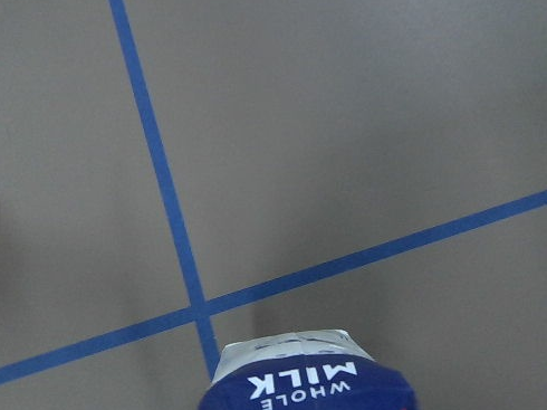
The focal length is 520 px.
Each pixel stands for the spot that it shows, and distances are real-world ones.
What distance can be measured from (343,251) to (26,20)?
293 millimetres

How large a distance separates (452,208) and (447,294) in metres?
0.06

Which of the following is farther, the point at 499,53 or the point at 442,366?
the point at 499,53

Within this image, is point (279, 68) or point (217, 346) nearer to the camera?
point (217, 346)

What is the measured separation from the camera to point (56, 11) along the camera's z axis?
0.39m

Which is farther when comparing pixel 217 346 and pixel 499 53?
pixel 499 53

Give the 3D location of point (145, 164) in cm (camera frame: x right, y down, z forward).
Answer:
(-9.2, -2.9, 37.3)

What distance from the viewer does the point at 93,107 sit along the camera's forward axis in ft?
1.25

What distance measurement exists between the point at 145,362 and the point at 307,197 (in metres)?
0.16

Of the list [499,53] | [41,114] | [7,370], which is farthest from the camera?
[499,53]

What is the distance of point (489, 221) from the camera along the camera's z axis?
1.233 ft

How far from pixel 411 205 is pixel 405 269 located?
0.05m

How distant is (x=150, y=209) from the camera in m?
0.37

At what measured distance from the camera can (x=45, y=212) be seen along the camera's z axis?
1.195 feet

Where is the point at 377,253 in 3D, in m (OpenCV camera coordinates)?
(0.074, 0.034, 0.369)

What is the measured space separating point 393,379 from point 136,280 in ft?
0.71

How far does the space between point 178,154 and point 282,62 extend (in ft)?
0.35

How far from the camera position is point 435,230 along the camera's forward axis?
37.3cm

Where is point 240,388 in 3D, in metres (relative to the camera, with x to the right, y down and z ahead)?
(-0.012, 0.067, 0.194)

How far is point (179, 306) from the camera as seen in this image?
0.36m

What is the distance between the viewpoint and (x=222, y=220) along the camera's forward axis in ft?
1.21

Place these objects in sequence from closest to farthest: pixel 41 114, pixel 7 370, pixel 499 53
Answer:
pixel 7 370 < pixel 41 114 < pixel 499 53

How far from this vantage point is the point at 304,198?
0.37 metres
